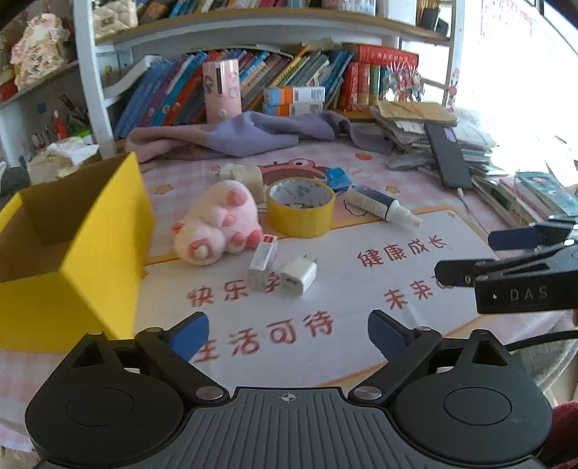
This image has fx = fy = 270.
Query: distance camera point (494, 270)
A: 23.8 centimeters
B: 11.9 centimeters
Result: B
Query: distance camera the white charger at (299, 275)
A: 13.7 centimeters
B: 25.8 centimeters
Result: B
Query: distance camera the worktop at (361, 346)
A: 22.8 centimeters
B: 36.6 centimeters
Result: A
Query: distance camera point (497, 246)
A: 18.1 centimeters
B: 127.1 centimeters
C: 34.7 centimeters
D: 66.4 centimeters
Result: A
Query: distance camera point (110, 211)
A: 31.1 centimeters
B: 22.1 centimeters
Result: B
